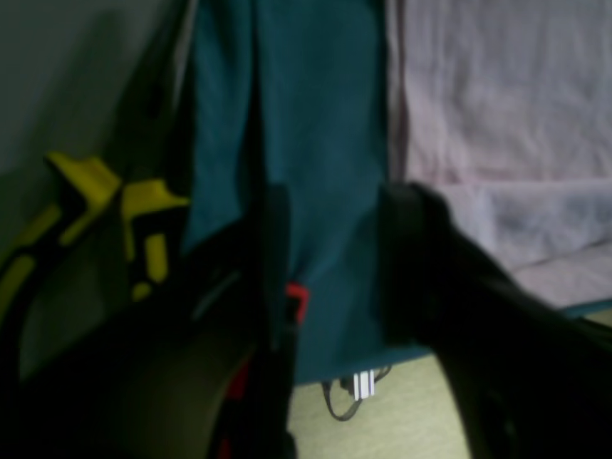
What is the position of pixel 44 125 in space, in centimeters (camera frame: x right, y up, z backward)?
(-9.3, 3.7, -15.0)

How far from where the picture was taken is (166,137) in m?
0.146

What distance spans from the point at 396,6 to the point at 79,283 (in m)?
0.184

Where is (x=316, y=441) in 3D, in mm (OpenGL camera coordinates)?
(32, -604, -1080)

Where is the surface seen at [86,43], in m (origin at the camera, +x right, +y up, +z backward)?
(-0.079, 0.067, -0.151)

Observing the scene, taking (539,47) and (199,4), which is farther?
(539,47)

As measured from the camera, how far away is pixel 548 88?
219mm

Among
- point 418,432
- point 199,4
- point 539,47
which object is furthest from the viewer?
point 418,432

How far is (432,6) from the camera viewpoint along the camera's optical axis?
19.0cm

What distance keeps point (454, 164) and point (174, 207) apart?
14.1cm

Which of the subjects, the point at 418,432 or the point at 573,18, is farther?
the point at 418,432

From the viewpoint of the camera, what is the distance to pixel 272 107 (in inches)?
6.52

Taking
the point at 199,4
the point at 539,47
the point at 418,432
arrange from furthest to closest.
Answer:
the point at 418,432 > the point at 539,47 > the point at 199,4

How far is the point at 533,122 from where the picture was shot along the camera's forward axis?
0.716ft

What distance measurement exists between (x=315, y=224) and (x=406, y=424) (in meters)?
1.212

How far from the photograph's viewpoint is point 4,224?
0.491 ft

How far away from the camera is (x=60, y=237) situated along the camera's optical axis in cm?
13.2

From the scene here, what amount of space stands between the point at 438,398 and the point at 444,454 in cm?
21.8

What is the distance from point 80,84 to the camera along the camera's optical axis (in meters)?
0.152

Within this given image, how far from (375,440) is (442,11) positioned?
1225 mm

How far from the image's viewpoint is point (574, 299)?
0.238 metres

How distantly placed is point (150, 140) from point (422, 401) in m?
1.270

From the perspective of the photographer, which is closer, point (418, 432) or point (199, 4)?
point (199, 4)
